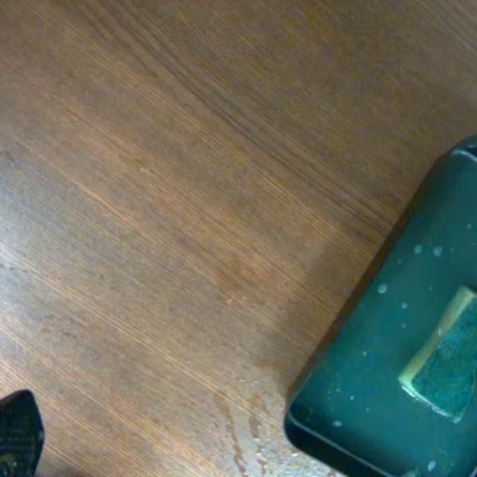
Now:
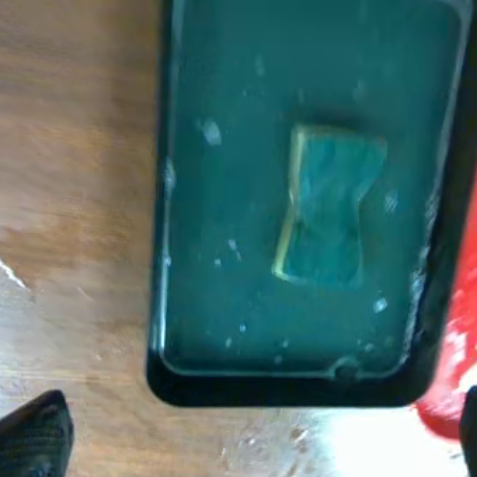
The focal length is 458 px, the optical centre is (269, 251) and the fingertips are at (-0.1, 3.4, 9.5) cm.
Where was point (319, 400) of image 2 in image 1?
out of view
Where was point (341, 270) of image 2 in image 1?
[454, 402]
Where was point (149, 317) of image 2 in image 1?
[300, 373]
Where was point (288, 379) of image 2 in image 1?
[367, 468]
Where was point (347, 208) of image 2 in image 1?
out of view
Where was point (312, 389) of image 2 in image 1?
out of view
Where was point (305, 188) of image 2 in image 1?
[455, 331]
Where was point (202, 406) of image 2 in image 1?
[312, 456]
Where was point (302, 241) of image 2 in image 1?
[436, 367]
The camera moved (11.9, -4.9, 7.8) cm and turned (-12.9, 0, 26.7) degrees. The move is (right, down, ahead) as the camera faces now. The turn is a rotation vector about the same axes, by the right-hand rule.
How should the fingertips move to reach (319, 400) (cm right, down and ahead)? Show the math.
Same point in image 1: out of view, so can't triangulate
Depth: about 30.1 cm
Right of the camera = (x - centre x) * depth / focal length = (319 - 269) * 30.1 / 458 = 3.3 cm
Down from the camera = (y - centre y) * depth / focal length = (400 - 251) * 30.1 / 458 = 9.8 cm
Offset = (right, down, depth) - fingertips = (3.3, 9.8, 30.1) - (-0.1, 3.4, 9.5) = (3.4, 6.4, 20.6) cm
Is that point where the fingertips would close? no
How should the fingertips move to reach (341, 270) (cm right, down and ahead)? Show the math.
Same point in image 1: (454, 402)
Lens distortion: small
With the camera's turn undone = (454, 402) rotated by (12.9, 0, -26.7) degrees = (473, 202)
Parallax in x = 473 - 341 = 132 px
Pixels from centre = 473 - 269 = 204 px
Depth = (focal length * move right - pixels from centre * move ahead) / parallax = (458 * 11.9 - 204 * 7.8) / 132 = (5450.2 - 1591.2) / 132 = 3859 / 132 = 29.2 cm
Right of the camera = (x - centre x) * depth / focal length = (341 - 269) * 29.2 / 458 = 4.6 cm
Down from the camera = (y - centre y) * depth / focal length = (270 - 251) * 29.2 / 458 = 1.2 cm
Offset = (right, down, depth) - fingertips = (4.6, 1.2, 29.2) - (-0.1, 3.4, 9.5) = (4.7, -2.2, 19.7) cm
Is that point where the fingertips would close? no
